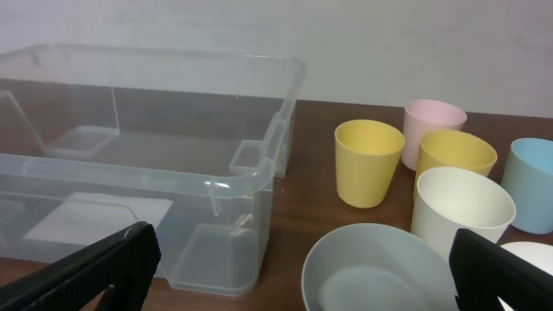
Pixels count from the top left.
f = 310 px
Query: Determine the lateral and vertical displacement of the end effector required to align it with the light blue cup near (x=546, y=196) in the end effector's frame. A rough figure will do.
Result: Right: 0.24 m, then down: 0.10 m
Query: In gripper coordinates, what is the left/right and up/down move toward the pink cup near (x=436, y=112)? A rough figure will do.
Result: Right: 0.19 m, then down: 0.07 m
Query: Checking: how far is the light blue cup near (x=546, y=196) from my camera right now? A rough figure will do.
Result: 0.29 m
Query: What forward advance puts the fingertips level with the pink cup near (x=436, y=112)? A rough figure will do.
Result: 0.33 m
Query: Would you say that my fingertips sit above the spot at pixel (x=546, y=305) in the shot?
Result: Yes
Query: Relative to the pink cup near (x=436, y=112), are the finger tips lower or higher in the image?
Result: Lower
